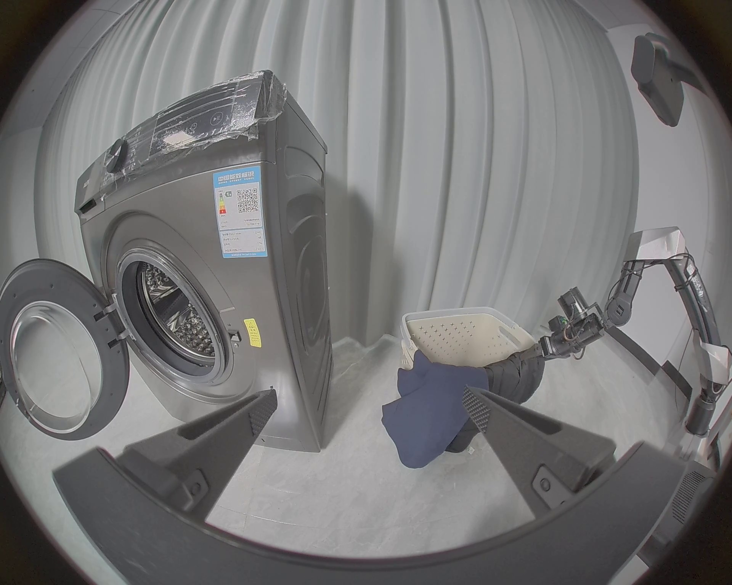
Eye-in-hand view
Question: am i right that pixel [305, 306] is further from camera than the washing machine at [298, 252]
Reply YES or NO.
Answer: YES

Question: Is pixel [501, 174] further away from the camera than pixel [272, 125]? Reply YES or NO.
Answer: YES

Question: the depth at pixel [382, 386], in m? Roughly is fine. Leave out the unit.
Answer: 0.75

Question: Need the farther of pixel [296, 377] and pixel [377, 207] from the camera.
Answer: pixel [377, 207]

